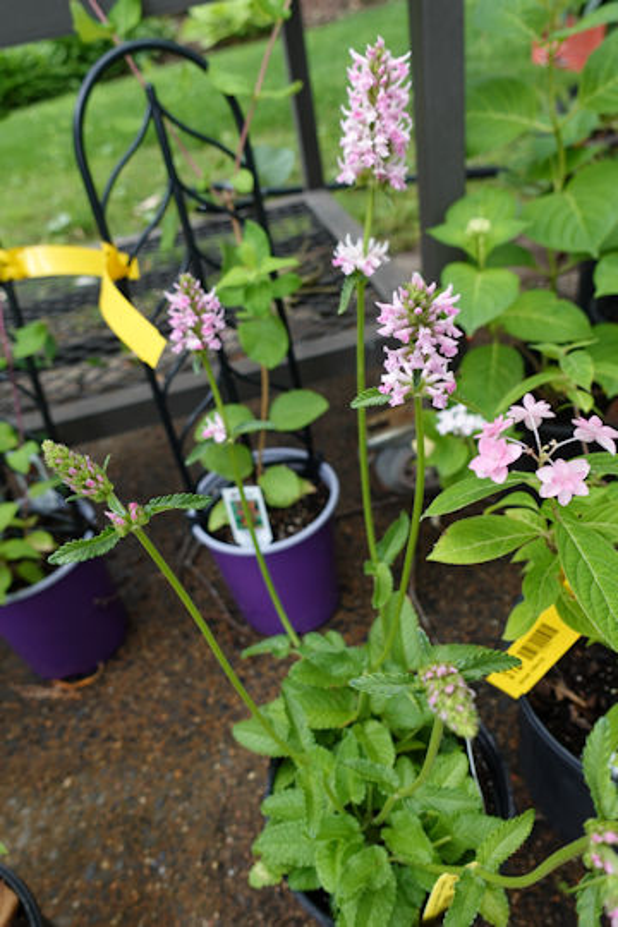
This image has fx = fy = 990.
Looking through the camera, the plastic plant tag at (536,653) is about 83 cm away.
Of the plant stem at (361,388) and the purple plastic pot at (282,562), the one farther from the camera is the purple plastic pot.
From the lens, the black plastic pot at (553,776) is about 90 cm away.
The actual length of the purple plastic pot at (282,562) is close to 22 cm.
